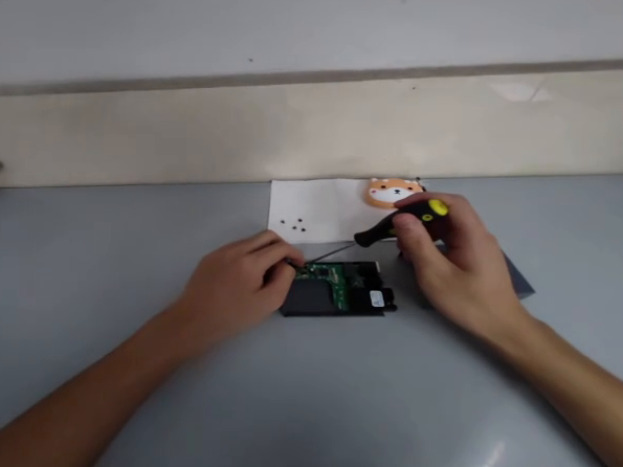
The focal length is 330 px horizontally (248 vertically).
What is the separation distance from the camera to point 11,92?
0.944 ft

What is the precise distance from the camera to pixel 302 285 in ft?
1.128

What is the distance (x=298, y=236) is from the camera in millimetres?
384

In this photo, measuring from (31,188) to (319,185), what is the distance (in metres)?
0.409

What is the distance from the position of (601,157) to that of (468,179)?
15.9cm

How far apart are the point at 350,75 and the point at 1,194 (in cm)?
51.7

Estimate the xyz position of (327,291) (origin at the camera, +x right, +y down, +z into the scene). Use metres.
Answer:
(0.013, 0.073, 0.340)

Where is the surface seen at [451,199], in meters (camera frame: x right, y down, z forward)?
(0.102, -0.035, 0.251)

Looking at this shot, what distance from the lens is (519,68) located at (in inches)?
11.79

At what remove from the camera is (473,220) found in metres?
0.247

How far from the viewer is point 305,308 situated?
1.085 feet

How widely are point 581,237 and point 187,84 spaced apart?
0.506 meters

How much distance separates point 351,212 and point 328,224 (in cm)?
3.6

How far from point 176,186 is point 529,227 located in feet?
1.484

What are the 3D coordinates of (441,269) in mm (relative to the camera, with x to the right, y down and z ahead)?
(90, 32, 252)

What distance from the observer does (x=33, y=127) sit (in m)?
0.324

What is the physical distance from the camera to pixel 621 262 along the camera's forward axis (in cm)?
43.4

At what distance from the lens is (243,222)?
387 millimetres
